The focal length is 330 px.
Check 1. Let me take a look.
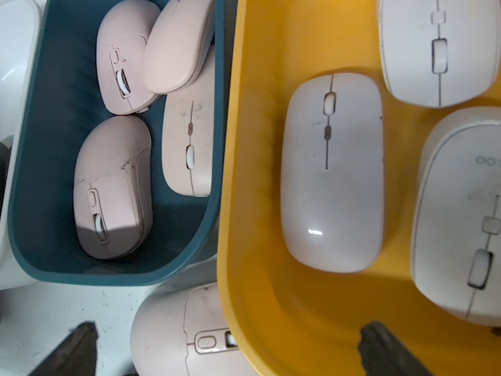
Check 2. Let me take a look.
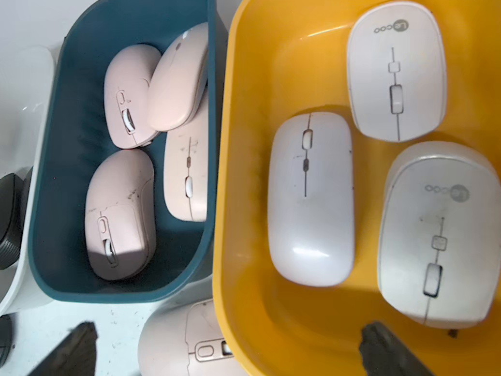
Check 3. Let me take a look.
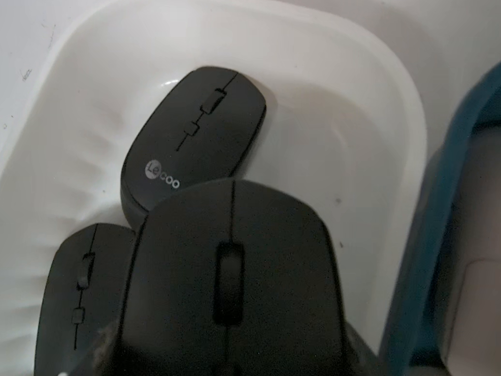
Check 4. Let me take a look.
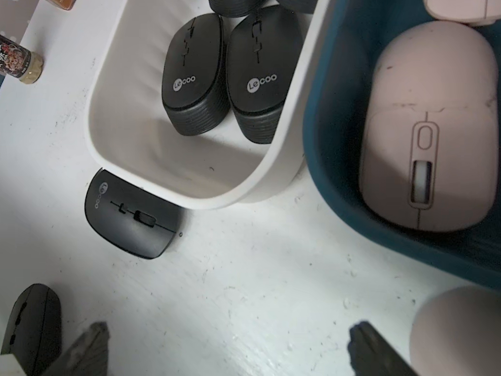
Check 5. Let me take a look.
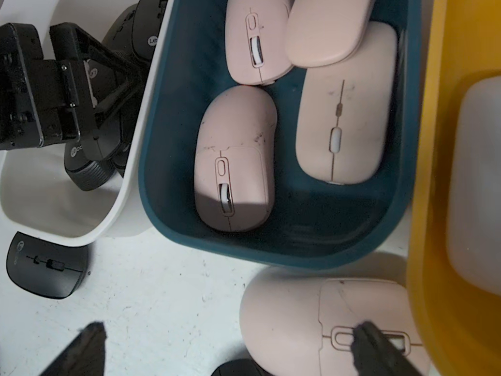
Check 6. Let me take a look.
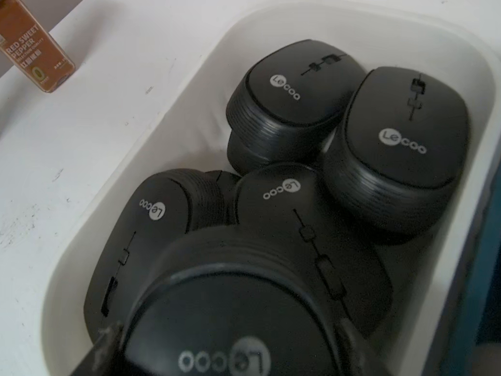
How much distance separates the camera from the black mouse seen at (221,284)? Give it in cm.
Somewhere near 8.1 cm.
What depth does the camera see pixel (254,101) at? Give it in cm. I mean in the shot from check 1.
18.4 cm.
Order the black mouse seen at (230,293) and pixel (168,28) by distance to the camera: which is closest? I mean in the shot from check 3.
That would be the black mouse seen at (230,293).
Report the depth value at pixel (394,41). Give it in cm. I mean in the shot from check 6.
Estimated at 19.0 cm.
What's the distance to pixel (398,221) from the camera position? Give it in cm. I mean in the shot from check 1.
Somewhere near 19.2 cm.
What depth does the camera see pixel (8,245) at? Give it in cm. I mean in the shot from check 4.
35.2 cm or so.
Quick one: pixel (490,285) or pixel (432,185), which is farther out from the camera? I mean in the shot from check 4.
Pixel (432,185) is further.
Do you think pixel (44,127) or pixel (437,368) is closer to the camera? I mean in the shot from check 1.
Pixel (437,368), I think.
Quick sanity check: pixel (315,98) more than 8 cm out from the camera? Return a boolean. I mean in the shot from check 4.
True
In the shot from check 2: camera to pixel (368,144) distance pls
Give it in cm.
I'd estimate 23.2 cm.
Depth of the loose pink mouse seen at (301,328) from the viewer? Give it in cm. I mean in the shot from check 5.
Maybe 18.6 cm.
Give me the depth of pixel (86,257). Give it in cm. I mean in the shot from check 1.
Its depth is about 23.9 cm.
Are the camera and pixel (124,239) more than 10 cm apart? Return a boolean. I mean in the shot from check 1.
True
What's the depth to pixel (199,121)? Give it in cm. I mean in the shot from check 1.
Pixel (199,121) sits about 22.0 cm away.
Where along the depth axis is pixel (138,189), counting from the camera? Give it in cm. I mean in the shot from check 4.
About 24.8 cm from the camera.
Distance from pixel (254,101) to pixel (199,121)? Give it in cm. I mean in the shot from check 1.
roughly 5.2 cm
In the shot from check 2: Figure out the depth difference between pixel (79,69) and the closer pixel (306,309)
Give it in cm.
6.8 cm more distance.
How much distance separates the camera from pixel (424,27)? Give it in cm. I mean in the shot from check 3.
Roughly 18.5 cm from the viewpoint.
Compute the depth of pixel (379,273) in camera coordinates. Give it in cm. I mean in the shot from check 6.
Maybe 15.5 cm.
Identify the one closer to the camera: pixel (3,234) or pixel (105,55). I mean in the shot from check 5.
Pixel (105,55) is closer.
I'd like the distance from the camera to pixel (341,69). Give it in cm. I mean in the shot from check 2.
25.0 cm, roughly.
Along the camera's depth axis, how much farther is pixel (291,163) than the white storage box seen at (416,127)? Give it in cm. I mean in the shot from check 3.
Pixel (291,163) is farther by 6.3 cm.
